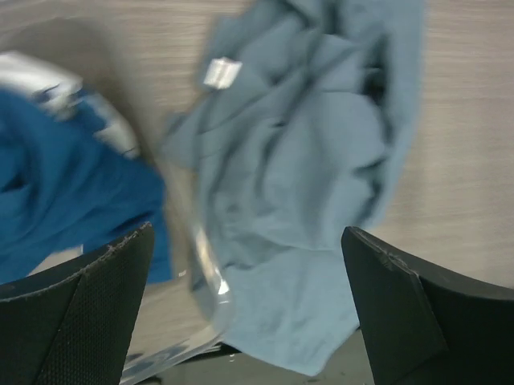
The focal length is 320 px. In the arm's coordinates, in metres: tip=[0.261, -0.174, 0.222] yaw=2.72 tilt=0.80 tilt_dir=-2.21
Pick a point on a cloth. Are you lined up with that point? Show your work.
Cloth: at (295, 150)
Going straight down, the gripper lands at: (210, 192)
Error right in the picture ≈ 0.075 m
Error up in the picture ≈ 0.045 m
Picture right, in the arm's axes = (cos(yaw), sin(yaw)) = (cos(2.72), sin(2.72)) = (-0.912, 0.409)
Picture up, in the arm's axes = (-sin(yaw), cos(yaw)) = (-0.409, -0.912)
Move = error right × picture right + error up × picture up = 0.075 × (-0.912, 0.409) + 0.045 × (-0.409, -0.912) = (-0.087, -0.010) m
New position = tip + move = (0.261, -0.174) + (-0.087, -0.010) = (0.174, -0.184) m
Length of the move = √((-0.087)² + (-0.010)²) = 0.088 m
Lined up (within 0.02 m)? 0.088 ≥ 0.02, so no
